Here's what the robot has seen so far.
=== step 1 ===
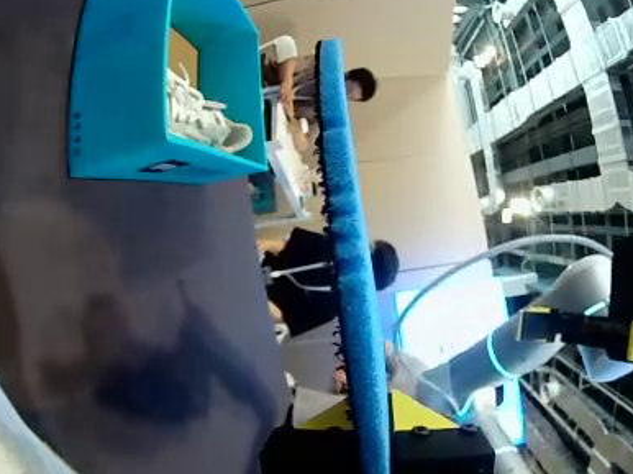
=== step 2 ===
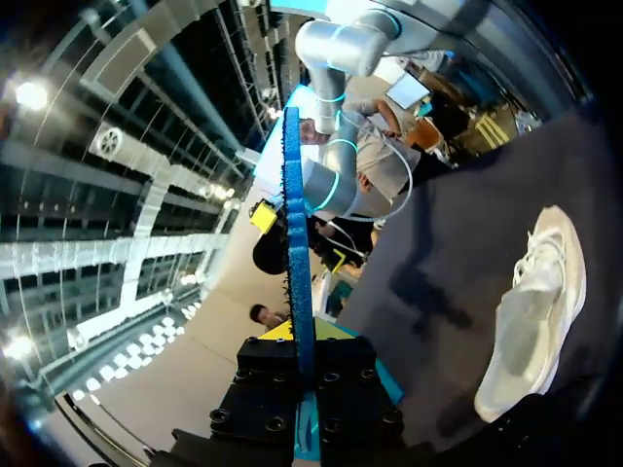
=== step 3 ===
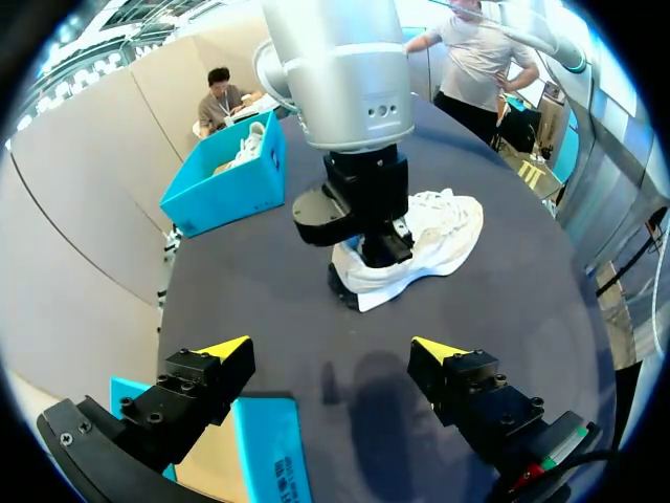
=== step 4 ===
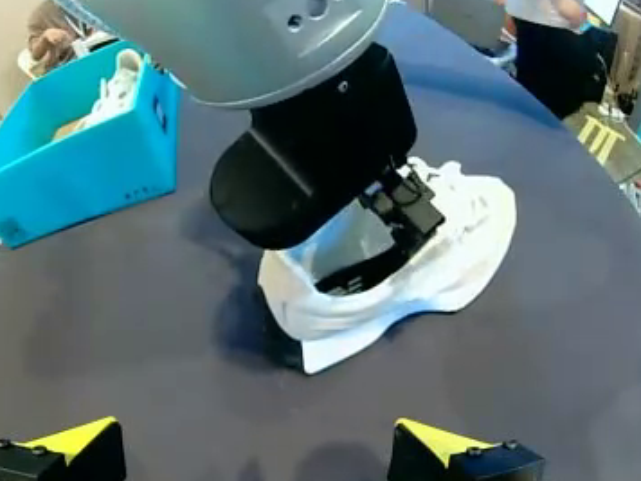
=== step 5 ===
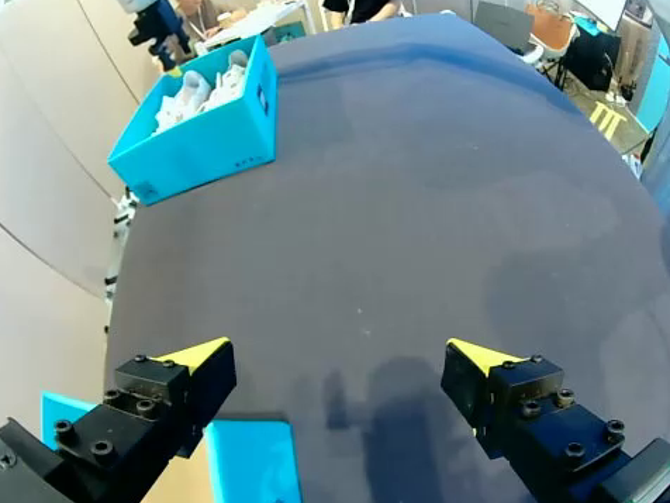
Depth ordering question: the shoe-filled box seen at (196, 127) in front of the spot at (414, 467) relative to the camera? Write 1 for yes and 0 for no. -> 0
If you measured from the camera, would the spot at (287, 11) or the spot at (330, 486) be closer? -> the spot at (330, 486)
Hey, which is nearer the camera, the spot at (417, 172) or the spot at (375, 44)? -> the spot at (417, 172)
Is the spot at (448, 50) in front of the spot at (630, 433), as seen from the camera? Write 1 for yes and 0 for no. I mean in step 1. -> 1
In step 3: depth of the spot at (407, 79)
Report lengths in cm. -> approximately 12 cm
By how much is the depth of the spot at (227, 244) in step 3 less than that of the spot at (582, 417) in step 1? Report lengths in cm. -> 391 cm
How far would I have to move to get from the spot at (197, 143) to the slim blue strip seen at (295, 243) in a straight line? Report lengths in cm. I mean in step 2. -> approximately 628 cm
